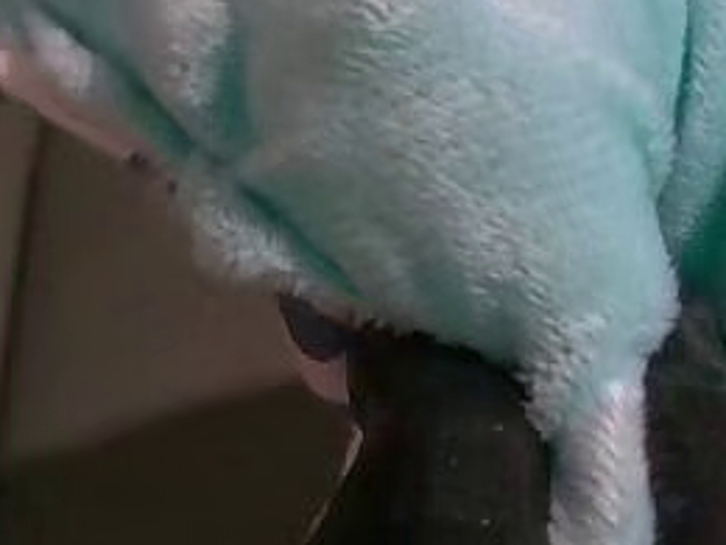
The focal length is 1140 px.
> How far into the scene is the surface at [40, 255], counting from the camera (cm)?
55.3 cm
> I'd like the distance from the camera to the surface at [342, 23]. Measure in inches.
3.1 in
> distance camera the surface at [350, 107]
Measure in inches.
3.0 in
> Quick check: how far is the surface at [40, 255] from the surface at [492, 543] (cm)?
51.5 cm
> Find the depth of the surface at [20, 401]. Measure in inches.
19.5 in
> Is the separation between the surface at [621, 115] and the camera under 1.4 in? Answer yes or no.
no
